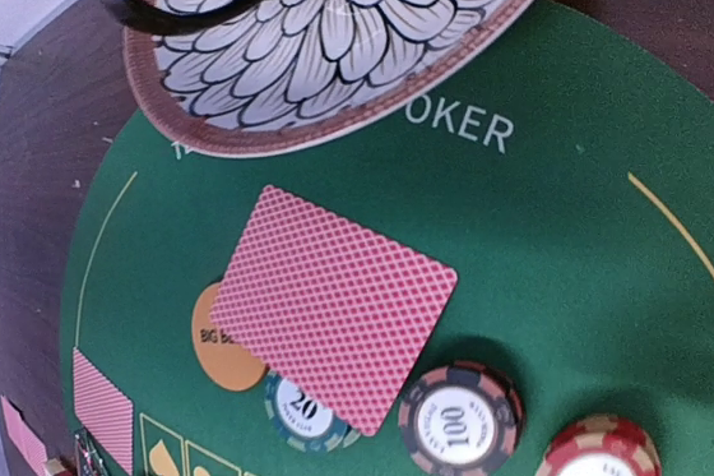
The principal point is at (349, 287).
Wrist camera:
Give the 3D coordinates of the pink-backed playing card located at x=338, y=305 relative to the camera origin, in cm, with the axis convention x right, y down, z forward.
-0.4, 0.7, 15.2
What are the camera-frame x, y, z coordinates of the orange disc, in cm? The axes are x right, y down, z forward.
-5.4, 3.4, 18.7
